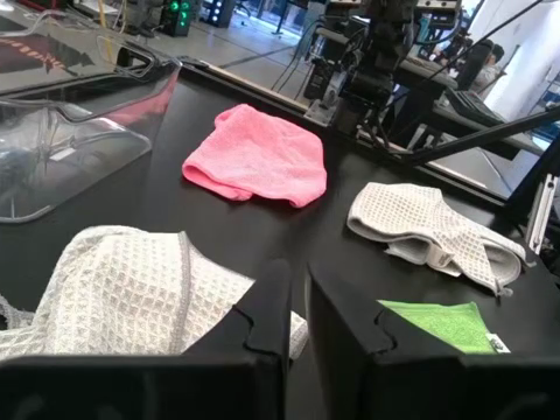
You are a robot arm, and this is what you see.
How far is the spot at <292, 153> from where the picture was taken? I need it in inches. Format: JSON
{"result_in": 22.9}
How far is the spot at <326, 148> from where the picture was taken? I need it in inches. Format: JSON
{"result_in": 26.5}
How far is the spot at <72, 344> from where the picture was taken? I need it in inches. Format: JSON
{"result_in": 7.1}
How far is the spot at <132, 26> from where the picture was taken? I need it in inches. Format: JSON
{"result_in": 173.4}
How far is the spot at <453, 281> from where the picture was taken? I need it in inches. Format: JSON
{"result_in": 17.3}
